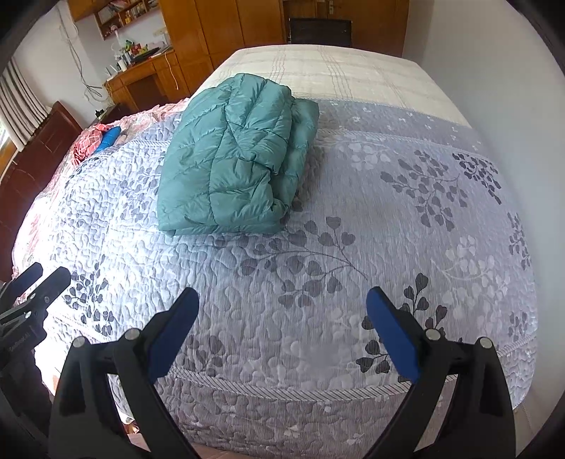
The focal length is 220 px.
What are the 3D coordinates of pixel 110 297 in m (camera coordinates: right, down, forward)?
(-0.280, 0.108, 0.261)

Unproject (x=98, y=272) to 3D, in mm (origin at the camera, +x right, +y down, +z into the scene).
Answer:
(-332, 76, 284)

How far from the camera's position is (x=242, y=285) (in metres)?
0.26

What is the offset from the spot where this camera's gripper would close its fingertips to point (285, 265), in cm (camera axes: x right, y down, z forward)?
(0.4, 0.5, 13.4)

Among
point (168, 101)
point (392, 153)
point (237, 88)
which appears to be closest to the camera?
point (237, 88)

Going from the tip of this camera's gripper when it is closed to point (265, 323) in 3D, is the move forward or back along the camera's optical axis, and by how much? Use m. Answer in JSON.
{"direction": "forward", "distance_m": 0.103}

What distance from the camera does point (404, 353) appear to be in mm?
71

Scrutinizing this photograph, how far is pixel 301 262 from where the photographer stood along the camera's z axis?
0.864 feet

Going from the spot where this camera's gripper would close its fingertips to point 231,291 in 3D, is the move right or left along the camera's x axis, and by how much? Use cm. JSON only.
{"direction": "left", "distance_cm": 6.3}

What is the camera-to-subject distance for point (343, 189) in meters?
0.31

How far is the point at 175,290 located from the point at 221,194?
0.14 metres

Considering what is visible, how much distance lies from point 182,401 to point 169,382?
0.03m

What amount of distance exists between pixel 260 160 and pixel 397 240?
0.675 feet

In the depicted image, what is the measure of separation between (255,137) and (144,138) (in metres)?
0.38

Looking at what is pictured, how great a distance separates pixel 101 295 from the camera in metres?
0.26

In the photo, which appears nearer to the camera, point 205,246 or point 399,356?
point 399,356

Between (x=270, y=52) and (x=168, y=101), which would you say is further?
(x=168, y=101)

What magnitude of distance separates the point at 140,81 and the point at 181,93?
2.143 ft

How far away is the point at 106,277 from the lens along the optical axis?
0.913 feet

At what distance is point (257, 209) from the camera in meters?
0.23

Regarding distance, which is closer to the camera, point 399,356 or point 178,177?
point 399,356

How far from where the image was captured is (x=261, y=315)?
238 mm

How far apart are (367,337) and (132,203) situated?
0.44 metres

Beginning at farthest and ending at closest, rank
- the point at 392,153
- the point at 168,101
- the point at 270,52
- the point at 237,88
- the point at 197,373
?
the point at 168,101
the point at 270,52
the point at 392,153
the point at 237,88
the point at 197,373

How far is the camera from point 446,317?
0.674 ft

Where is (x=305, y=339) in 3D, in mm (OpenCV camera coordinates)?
(27, 122, 220)

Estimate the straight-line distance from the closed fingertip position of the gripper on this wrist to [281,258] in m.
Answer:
0.14
